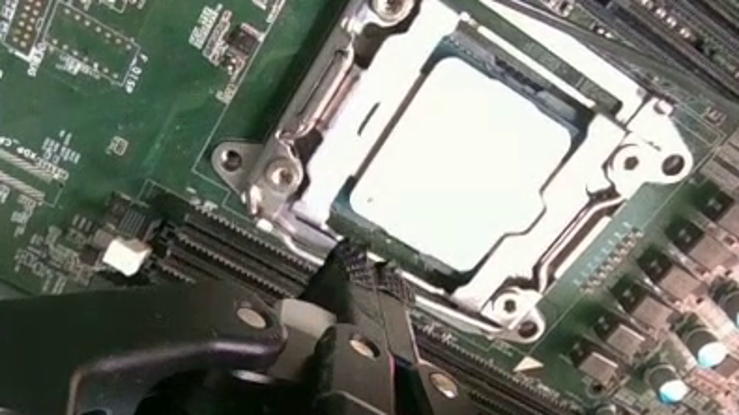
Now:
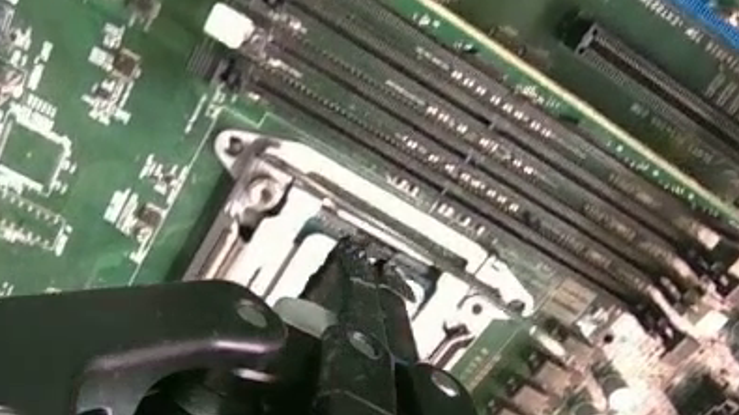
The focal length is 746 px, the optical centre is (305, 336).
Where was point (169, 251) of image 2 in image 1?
[263, 88]
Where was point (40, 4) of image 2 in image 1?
out of view
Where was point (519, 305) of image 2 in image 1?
[677, 163]
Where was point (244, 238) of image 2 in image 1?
[360, 66]
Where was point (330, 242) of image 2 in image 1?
[464, 70]
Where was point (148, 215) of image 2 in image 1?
[242, 40]
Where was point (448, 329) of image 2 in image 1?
[591, 193]
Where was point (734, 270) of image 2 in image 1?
out of view
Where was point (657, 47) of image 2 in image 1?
out of view
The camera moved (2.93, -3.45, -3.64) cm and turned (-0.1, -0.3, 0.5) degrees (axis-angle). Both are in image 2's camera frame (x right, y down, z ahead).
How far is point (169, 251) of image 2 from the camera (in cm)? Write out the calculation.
Same point in image 1: (263, 88)
Lens distortion: small
Without the rotation = (263, 88) rotated by (0.1, 0.3, -0.5) degrees = (265, 87)
Shift in y = 87 - 251 = -164 px
Pixels from centre = 87 - 336 = -249 px
Depth = (focal length * move down - pixels from centre * move ahead) / shift = (746 * (-3.45) - (-249) * (-3.64)) / (-164) = (-2573.7 - 906.36) / (-164) = -3480.06 / (-164) = 21.2 cm
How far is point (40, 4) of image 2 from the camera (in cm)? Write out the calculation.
Same point in image 1: out of view, so can't triangulate
Estimated depth: about 17.6 cm
